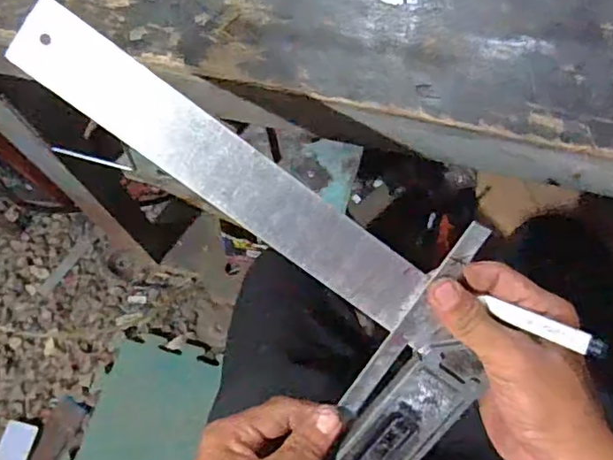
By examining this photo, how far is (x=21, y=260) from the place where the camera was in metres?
1.22

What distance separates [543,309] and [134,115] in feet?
0.88

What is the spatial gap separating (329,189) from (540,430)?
0.48 meters

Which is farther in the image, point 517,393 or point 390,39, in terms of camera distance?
point 390,39

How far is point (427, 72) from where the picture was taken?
0.42m

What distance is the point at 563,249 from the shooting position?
1.13 metres

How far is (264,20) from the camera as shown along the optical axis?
43.6cm

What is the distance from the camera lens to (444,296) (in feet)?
1.11

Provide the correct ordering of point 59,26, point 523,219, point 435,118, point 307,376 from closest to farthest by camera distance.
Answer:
point 59,26 → point 435,118 → point 307,376 → point 523,219

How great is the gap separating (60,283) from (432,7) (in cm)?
99.8

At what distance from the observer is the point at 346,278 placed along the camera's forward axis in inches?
14.07

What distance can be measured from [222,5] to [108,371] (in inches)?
33.60

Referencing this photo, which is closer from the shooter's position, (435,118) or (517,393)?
(517,393)

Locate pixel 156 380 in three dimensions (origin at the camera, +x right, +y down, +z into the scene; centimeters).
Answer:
(-27.7, 27.5, 109.3)

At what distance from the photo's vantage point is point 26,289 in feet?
3.90

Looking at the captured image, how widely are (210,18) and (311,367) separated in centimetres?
32.8

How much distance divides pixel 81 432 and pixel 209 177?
906 mm

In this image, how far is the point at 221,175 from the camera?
341mm

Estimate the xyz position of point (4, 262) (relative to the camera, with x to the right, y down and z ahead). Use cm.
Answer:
(-62.4, 6.2, 121.4)

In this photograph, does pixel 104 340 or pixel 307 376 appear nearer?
pixel 307 376

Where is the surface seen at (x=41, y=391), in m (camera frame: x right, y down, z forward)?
(-0.502, 0.301, 1.127)

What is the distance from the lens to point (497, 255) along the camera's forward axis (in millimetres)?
1122

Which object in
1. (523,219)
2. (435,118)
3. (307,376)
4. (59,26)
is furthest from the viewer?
(523,219)
